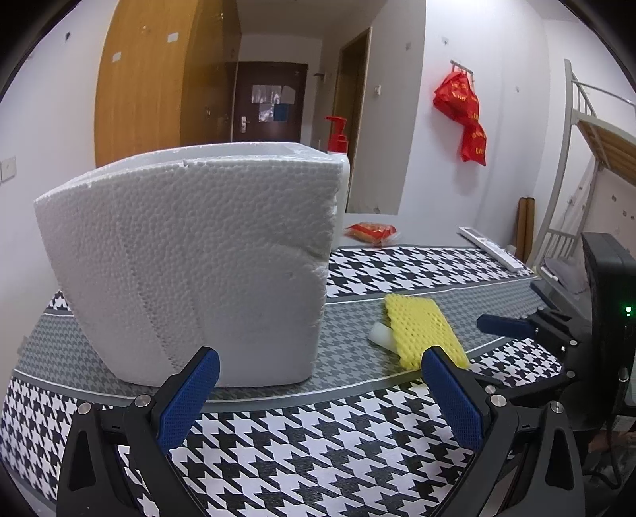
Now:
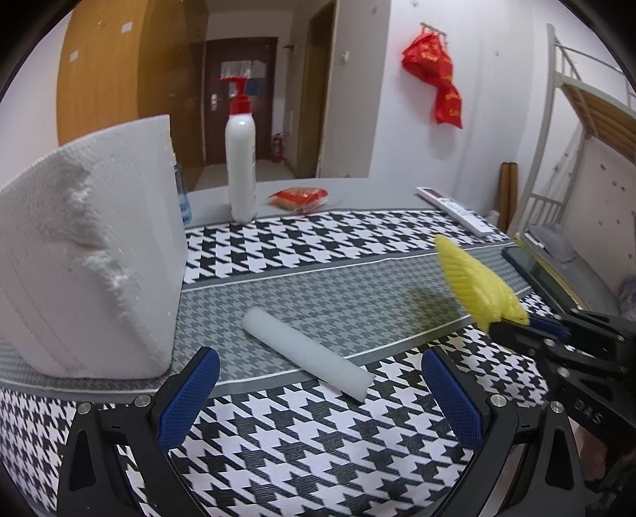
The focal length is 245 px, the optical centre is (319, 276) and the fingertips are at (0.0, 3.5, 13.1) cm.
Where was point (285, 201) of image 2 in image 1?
[361, 234]
